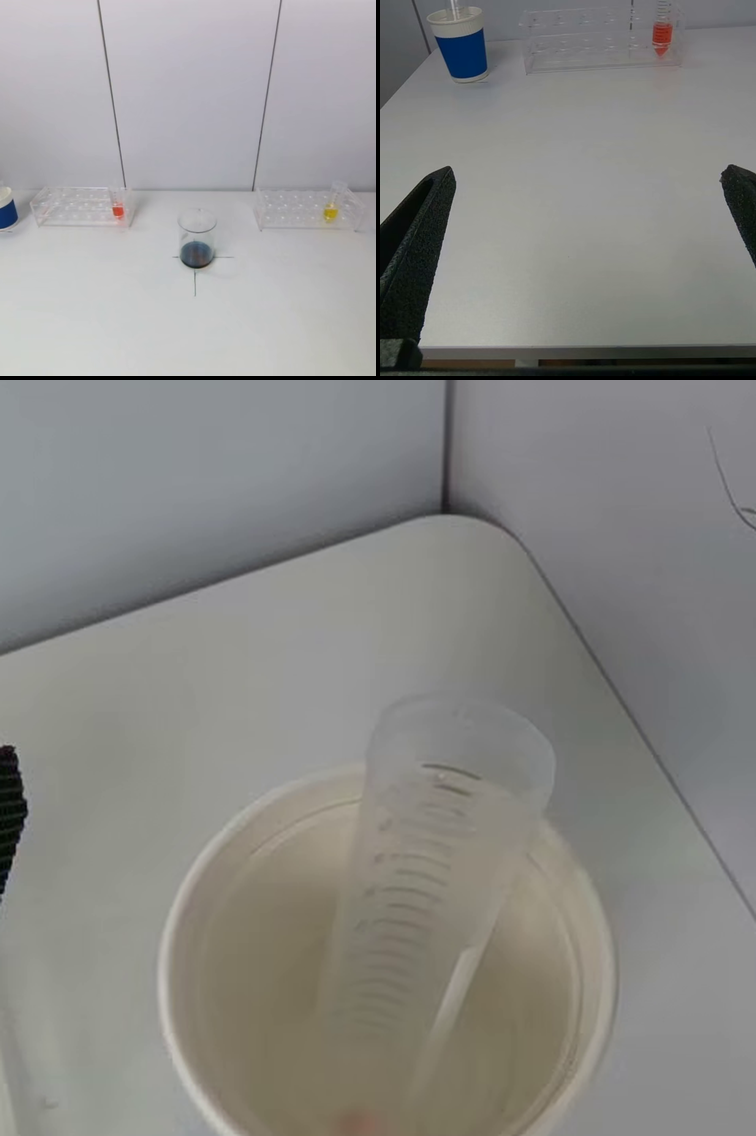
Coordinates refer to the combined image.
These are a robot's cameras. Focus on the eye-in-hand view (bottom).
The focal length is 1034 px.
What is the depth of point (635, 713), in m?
0.293
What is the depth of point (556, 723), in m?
0.303
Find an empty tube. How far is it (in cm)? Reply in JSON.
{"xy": [425, 886], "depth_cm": 18.7}
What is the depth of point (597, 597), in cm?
29.0
